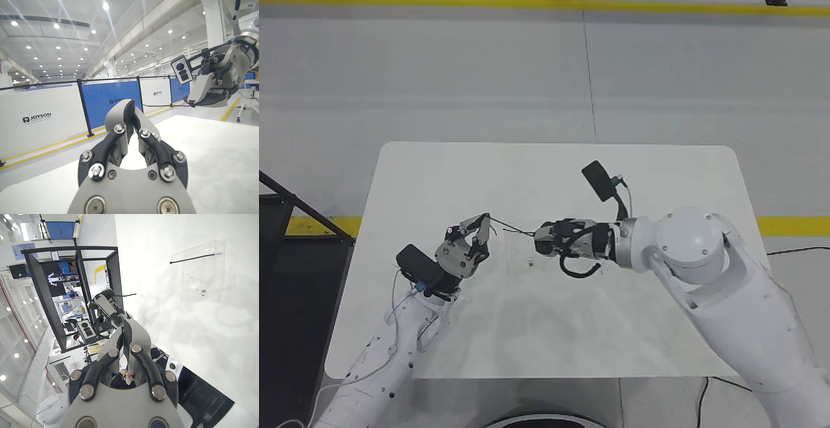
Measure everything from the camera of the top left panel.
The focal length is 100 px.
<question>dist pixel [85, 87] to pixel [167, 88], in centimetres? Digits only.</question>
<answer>251.6</answer>
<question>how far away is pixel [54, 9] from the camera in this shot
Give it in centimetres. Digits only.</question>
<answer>278.5</answer>
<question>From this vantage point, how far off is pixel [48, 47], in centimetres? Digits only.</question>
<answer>418.0</answer>
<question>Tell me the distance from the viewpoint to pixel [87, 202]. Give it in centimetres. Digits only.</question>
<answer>4.4</answer>
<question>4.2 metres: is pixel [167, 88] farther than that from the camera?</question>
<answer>Nope</answer>
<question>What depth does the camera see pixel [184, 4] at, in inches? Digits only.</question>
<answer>125.4</answer>
